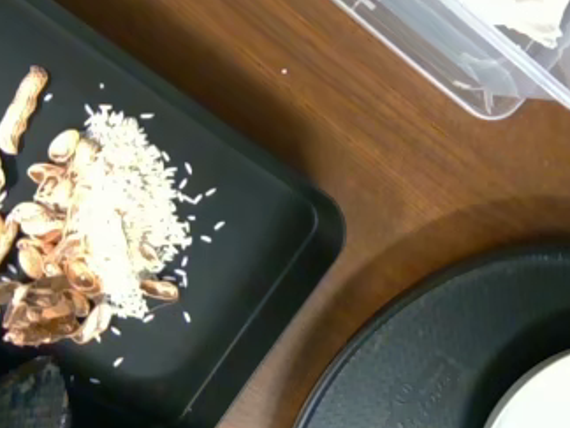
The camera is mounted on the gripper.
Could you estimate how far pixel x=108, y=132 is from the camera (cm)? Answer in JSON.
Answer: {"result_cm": 32.9}
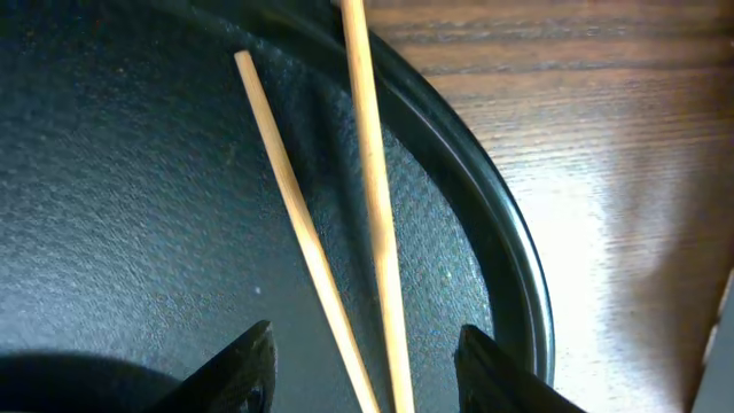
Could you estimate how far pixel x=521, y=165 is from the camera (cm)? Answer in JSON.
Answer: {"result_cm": 13.8}
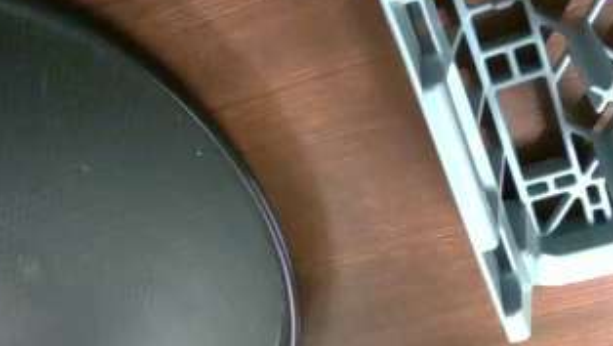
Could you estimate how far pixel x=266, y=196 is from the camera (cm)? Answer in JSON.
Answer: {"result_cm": 36.1}
